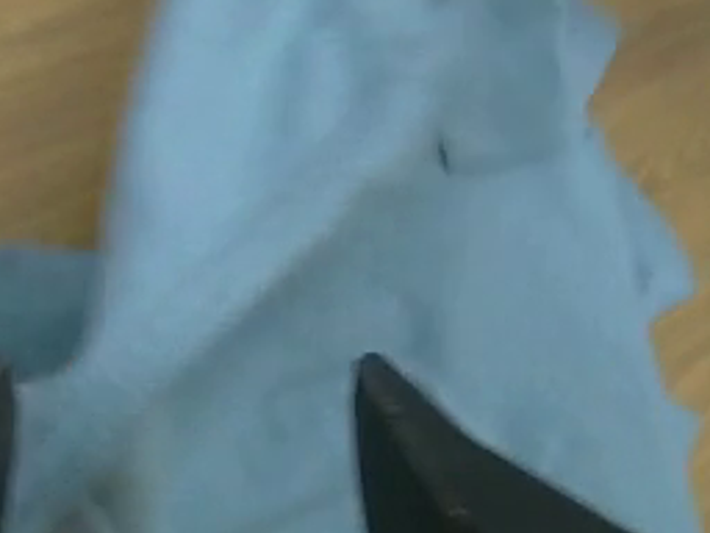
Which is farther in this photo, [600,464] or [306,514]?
[600,464]

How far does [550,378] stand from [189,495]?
0.153 m

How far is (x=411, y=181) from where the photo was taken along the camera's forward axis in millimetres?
441

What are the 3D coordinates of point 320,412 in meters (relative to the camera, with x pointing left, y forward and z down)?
(0.013, 0.391, 0.052)

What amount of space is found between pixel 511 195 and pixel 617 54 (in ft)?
0.521

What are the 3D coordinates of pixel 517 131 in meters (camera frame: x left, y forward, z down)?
(-0.065, 0.455, -0.055)

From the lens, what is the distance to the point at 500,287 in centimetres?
43.0

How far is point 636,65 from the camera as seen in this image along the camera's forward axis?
0.574 meters

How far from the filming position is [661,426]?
18.21 inches

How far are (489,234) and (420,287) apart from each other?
0.042 meters

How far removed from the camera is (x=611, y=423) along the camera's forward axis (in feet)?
1.448

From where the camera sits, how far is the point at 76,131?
39.8cm

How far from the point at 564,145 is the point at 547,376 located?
0.333ft

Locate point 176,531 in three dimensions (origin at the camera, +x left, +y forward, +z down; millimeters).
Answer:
(58, 346, 85)

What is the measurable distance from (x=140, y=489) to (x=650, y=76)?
0.363 meters

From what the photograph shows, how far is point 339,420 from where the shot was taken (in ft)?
1.283

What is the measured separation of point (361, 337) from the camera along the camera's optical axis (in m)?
0.400

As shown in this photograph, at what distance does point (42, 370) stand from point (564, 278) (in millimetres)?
213

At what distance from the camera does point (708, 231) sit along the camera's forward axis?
0.546 metres
